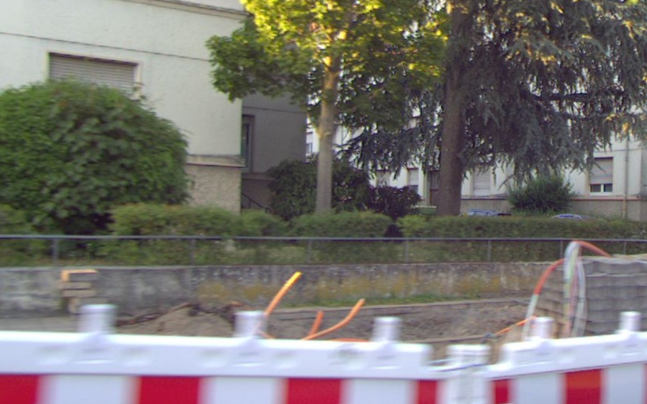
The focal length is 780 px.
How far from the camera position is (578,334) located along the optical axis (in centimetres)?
572

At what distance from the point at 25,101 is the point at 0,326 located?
3.91 metres

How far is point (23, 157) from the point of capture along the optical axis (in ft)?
33.7

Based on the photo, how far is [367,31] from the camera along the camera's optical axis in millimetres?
12003

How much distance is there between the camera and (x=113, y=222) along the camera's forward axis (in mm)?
9177

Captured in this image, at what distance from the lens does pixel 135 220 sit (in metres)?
9.22

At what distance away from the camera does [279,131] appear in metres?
24.5

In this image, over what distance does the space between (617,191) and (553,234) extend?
23.0 meters

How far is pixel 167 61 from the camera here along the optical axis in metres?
16.3

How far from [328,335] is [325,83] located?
17.8ft

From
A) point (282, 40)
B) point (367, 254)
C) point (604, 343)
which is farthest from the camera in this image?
point (282, 40)

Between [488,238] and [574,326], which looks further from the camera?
[488,238]

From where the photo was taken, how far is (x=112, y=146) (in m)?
10.4

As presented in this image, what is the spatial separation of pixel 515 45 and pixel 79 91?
764 cm

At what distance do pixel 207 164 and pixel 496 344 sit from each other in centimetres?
1045

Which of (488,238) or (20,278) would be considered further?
(488,238)

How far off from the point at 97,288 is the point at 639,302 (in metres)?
5.50

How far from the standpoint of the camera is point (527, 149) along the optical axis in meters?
16.5

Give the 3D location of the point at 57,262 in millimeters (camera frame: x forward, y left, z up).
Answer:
(8647, 2747, -607)

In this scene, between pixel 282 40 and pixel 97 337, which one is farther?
pixel 282 40

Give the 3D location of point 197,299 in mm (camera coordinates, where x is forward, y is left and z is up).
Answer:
(8246, 1256, -964)

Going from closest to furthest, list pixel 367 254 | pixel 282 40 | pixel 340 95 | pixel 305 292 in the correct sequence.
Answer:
pixel 305 292
pixel 367 254
pixel 282 40
pixel 340 95

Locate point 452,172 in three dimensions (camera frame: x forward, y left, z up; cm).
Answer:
(1873, -316, 68)
